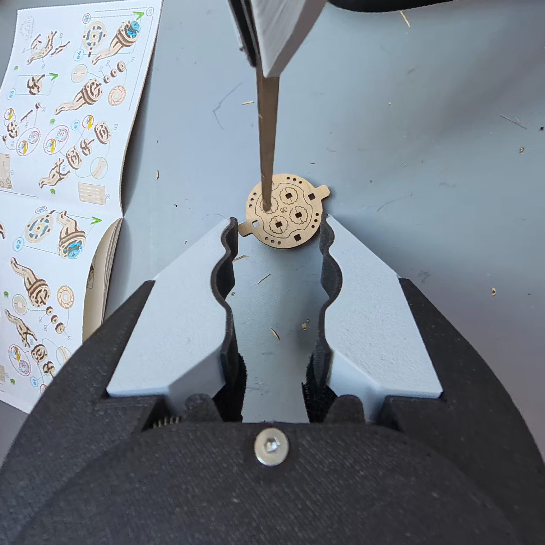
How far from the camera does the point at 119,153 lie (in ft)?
0.613

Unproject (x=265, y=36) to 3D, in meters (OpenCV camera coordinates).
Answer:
(-0.002, -0.058, 0.065)

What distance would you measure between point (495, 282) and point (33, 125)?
1.032 feet

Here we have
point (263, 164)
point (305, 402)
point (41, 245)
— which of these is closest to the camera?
point (263, 164)

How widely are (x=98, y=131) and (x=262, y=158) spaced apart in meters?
0.149

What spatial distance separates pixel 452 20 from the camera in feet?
0.430

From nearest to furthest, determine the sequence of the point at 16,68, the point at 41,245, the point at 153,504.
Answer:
the point at 153,504
the point at 41,245
the point at 16,68

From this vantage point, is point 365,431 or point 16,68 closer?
point 365,431

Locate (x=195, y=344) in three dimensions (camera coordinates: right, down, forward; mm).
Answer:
(-19, 17, 75)

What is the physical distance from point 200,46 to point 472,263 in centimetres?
20.4

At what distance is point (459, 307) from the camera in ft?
0.454

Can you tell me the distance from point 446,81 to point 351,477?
17.1 centimetres

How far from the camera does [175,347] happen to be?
75 millimetres

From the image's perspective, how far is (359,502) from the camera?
0.155ft

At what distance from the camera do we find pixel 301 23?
0.061 m

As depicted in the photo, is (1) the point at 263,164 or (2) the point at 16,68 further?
(2) the point at 16,68

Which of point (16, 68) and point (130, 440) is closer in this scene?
point (130, 440)

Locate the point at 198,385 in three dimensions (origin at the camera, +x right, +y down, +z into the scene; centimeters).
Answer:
(-1.7, 2.6, 7.2)

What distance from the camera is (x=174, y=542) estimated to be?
4.5 cm

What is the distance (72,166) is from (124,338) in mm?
184

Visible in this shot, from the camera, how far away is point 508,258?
0.131 m

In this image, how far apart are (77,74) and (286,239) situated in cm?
20.4

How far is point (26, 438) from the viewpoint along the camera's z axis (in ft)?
0.197
